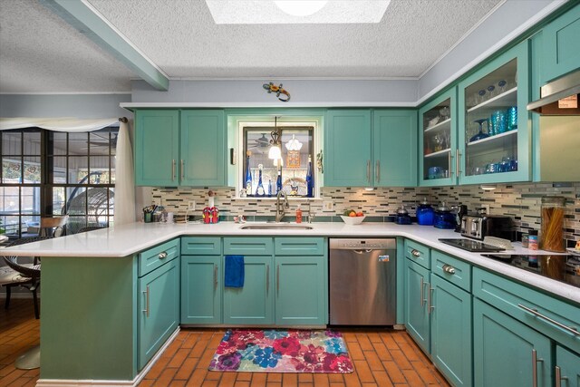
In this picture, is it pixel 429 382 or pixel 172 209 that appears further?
pixel 172 209

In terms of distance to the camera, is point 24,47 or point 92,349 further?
point 24,47

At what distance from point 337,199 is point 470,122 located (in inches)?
58.9

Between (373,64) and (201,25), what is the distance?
1.61 metres

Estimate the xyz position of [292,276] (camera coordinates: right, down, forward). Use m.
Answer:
(0.02, 0.77, 2.48)

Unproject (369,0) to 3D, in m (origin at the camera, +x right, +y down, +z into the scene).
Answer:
(0.52, -1.27, 1.78)

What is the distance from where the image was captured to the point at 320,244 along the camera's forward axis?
2.48 meters

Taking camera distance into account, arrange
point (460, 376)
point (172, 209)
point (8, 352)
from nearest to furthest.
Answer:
point (460, 376) → point (8, 352) → point (172, 209)

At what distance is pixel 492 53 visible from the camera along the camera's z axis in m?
1.74

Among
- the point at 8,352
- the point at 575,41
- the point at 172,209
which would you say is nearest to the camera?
the point at 575,41

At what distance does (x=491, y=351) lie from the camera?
1383 millimetres

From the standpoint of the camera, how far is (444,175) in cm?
240

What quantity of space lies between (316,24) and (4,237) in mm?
3547

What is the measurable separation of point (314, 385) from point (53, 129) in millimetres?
3876

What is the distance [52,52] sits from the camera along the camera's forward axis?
7.80ft

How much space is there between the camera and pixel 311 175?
3256 millimetres

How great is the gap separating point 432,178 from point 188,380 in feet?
8.61

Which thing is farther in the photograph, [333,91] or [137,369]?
[333,91]

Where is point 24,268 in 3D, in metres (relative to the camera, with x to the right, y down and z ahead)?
(-2.29, 0.65, 2.33)

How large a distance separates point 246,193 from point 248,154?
1.57ft

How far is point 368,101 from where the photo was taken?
2840 millimetres

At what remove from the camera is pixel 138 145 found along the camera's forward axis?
9.32 ft

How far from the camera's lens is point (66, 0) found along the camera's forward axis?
5.34ft
